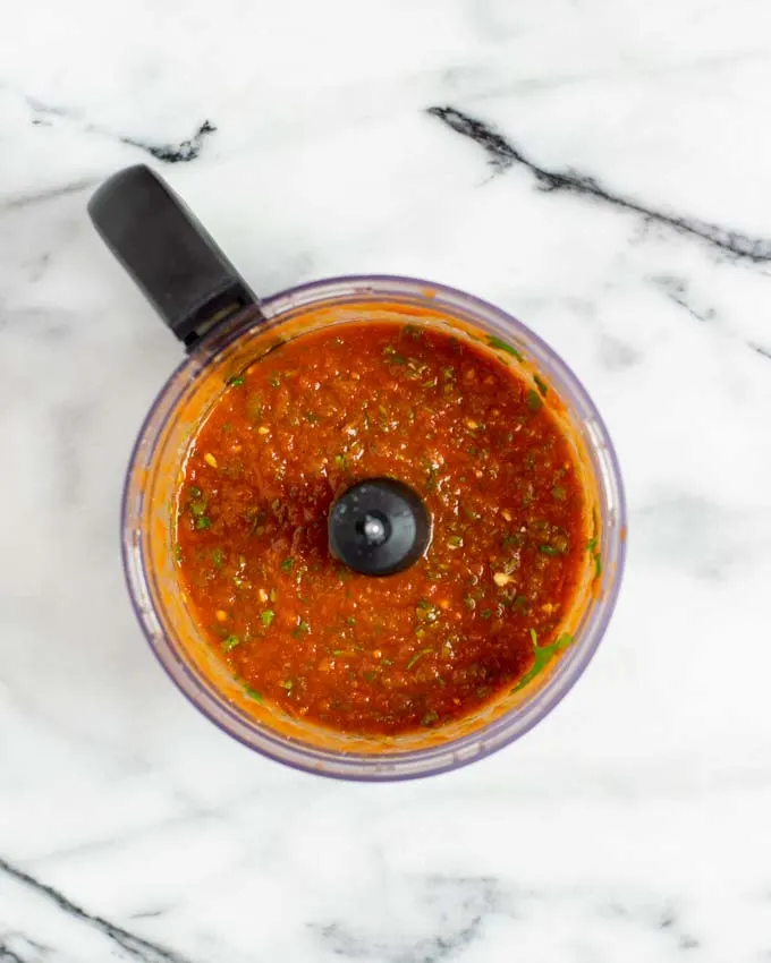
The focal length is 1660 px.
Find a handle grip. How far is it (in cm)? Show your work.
Position in the image: (168, 253)
Endpoints: (109, 178), (220, 318)
Size in the image = sqrt((220 - 109)^2 + (318 - 178)^2) = 179 px
True size ≈ 6.0 cm
Distance from the camera = focal length * true size / size in the image = 1660 * 6.0 / 179 = 55.6 cm
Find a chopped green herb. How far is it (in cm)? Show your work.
Position in the image: (542, 657)
Endpoints: (511, 691), (565, 632)
Size in the image = sqrt((565 - 511)^2 + (691 - 632)^2) = 80 px
True size ≈ 2.8 cm
Distance from the camera = focal length * true size / size in the image = 1660 * 2.8 / 80 = 58.1 cm
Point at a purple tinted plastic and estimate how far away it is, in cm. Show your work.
Position in the image: (480, 735)
Endpoints: (303, 766), (473, 297)
Size in the image = sqrt((473 - 303)^2 + (766 - 297)^2) = 499 px
True size ≈ 17.9 cm
Distance from the camera = focal length * true size / size in the image = 1660 * 17.9 / 499 = 59.5 cm
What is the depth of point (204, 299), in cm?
55.2
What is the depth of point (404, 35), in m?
0.62
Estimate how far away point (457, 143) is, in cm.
62.5
